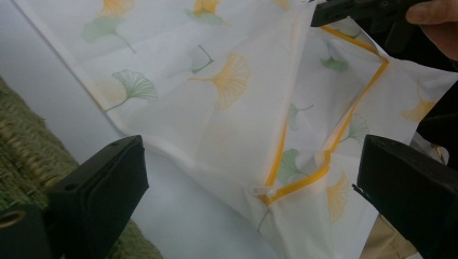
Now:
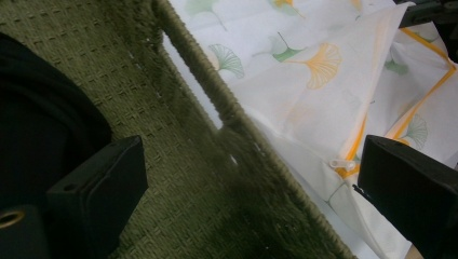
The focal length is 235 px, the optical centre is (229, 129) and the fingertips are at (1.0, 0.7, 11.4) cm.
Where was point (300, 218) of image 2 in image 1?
out of view
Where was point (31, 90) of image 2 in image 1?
out of view
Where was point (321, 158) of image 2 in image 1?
[242, 185]
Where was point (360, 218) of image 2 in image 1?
[285, 249]
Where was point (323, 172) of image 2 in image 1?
[247, 200]
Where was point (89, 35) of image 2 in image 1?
out of view
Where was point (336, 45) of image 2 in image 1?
[244, 56]
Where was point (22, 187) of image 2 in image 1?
out of view
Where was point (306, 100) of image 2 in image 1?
[217, 123]
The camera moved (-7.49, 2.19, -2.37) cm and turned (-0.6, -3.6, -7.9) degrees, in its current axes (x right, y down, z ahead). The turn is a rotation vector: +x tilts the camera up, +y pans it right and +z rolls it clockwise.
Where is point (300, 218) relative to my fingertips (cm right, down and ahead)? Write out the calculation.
Same point in image 1: out of view, so can't triangulate
Depth ~ 13.6 cm
Right of the camera = (x - centre x) * depth / focal length = (300 - 229) * 13.6 / 235 = 4.1 cm
Down from the camera = (y - centre y) * depth / focal length = (218 - 129) * 13.6 / 235 = 5.2 cm
From the fingertips = (right, down, depth) - fingertips = (4.1, 5.2, 13.6) - (1.0, 0.7, 11.4) = (3.1, 4.5, 2.2) cm
If I closed now, would that point be between the fingertips? no
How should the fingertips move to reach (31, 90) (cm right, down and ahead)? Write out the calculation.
Same point in image 1: out of view, so can't triangulate
Depth ~ 14.9 cm
Right of the camera = (x - centre x) * depth / focal length = (31 - 229) * 14.9 / 235 = -12.6 cm
Down from the camera = (y - centre y) * depth / focal length = (90 - 129) * 14.9 / 235 = -2.5 cm
From the fingertips = (right, down, depth) - fingertips = (-12.6, -2.5, 14.9) - (1.0, 0.7, 11.4) = (-13.6, -3.2, 3.5) cm
If I closed now, would that point be between the fingertips? no
